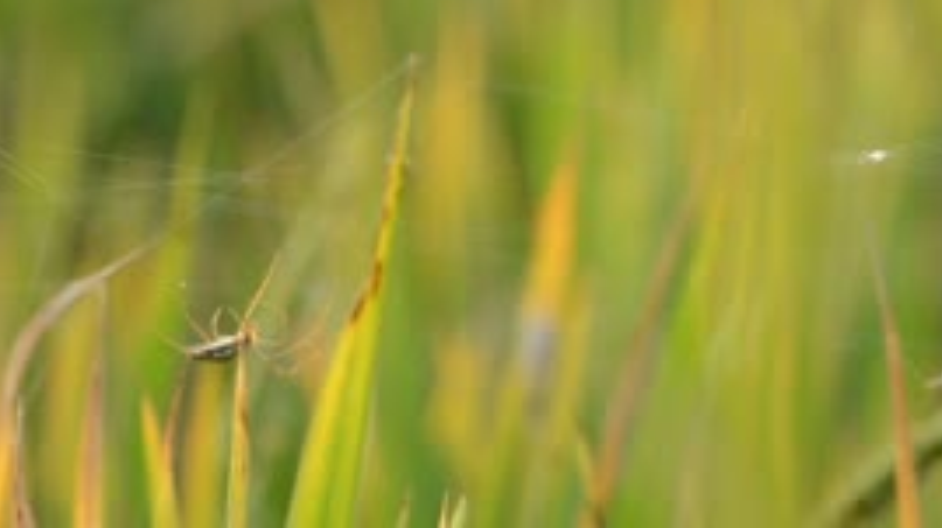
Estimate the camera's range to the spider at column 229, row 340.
0.736 m
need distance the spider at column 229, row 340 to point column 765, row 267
0.156 m
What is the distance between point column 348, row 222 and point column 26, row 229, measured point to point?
0.101 m
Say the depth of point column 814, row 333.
0.894 m
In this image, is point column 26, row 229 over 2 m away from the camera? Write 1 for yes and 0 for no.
0
